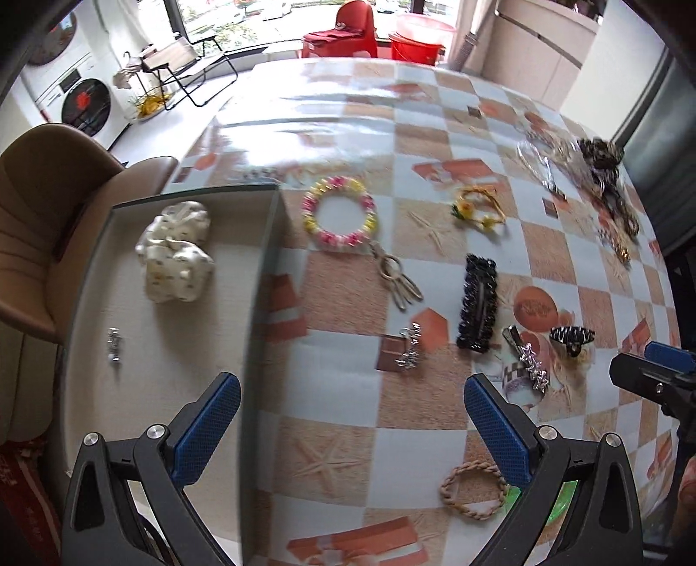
Where along the depth axis is point <515, 180>, counting from the camera?
[A] 0.053 m [B] 0.243 m [C] 0.521 m [D] 0.114 m
[B]
Is point <281, 284> located more distant from the camera compared to point <492, 125>?
[A] No [B] Yes
[A]
If I'm looking through this camera, how far away is point <279, 251>?
[A] 0.206 m [B] 0.122 m [C] 0.587 m [D] 0.348 m
[A]
Which is closest to the camera between point <483, 214> and point <371, 334>?
[A] point <483, 214> [B] point <371, 334>
[B]
Say whether point <550, 254> is located less than 0.1 m from the camera that shot this.
[A] No [B] Yes
[A]
Length of the straight line joining point <371, 334> and point <492, 125>?
[A] 0.518 m [B] 0.334 m
[B]
